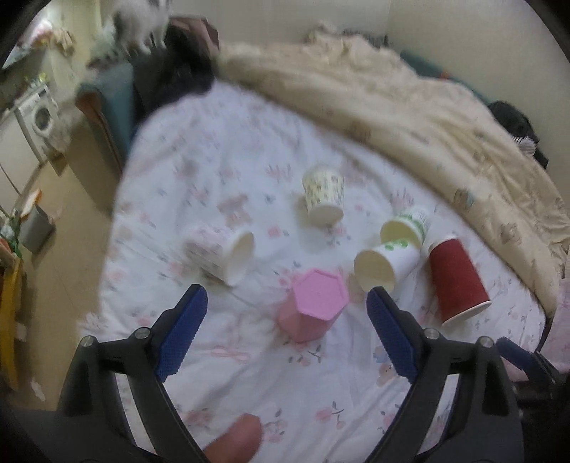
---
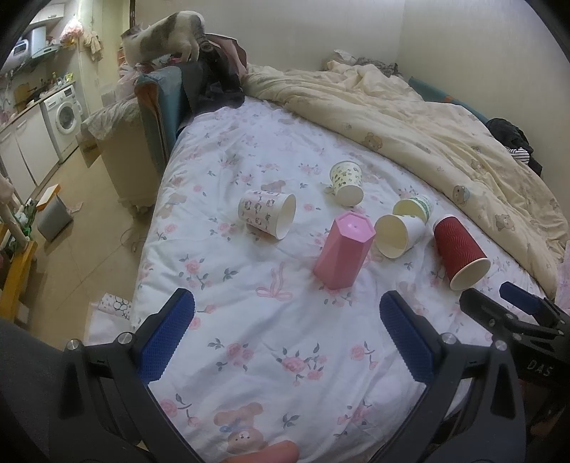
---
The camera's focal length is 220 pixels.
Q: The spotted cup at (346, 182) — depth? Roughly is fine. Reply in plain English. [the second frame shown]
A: The camera is separated from the spotted cup at (346, 182) by 15 inches.
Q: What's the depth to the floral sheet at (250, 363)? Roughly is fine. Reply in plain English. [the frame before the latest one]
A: From where the picture was taken, the floral sheet at (250, 363) is about 9 inches away.
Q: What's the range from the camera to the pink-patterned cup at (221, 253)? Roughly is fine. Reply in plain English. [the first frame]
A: The pink-patterned cup at (221, 253) is at a depth of 9 inches.
